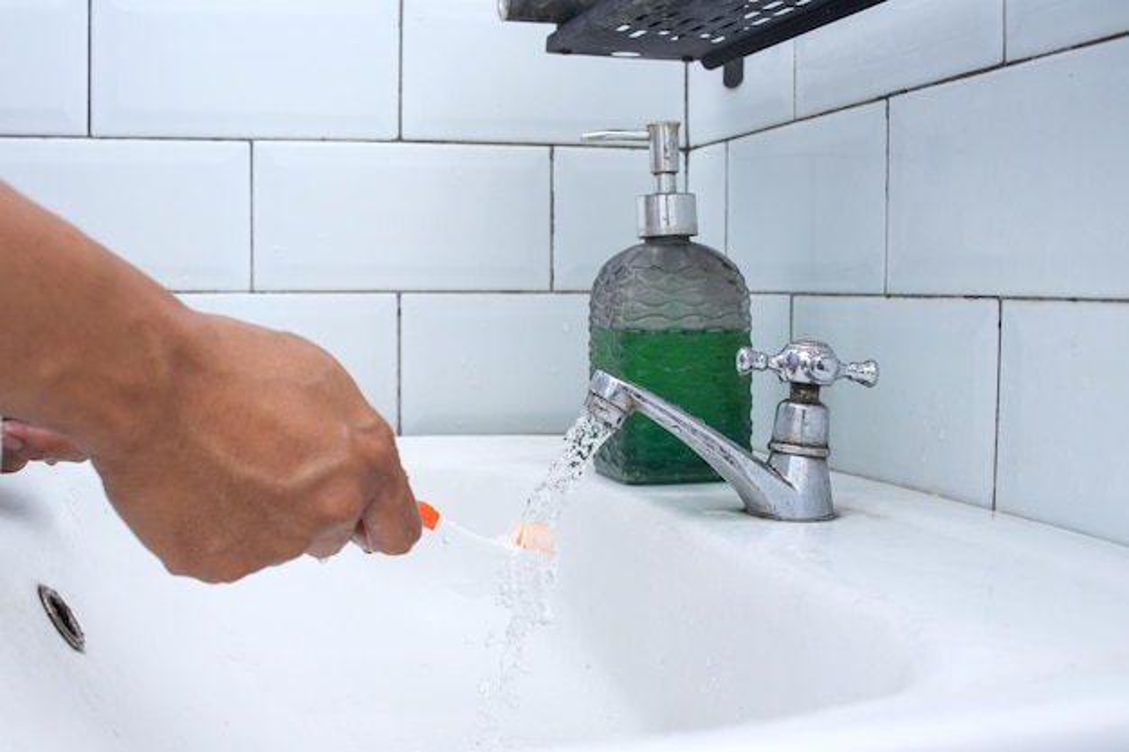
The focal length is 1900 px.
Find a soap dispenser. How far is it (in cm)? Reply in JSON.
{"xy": [670, 327], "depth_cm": 98.3}
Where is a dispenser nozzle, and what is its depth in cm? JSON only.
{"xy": [666, 181], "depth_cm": 99.7}
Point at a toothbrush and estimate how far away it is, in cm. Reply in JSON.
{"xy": [511, 538], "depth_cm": 92.3}
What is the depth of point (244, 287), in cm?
116.6
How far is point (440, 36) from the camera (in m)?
1.186
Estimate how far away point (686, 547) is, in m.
0.894
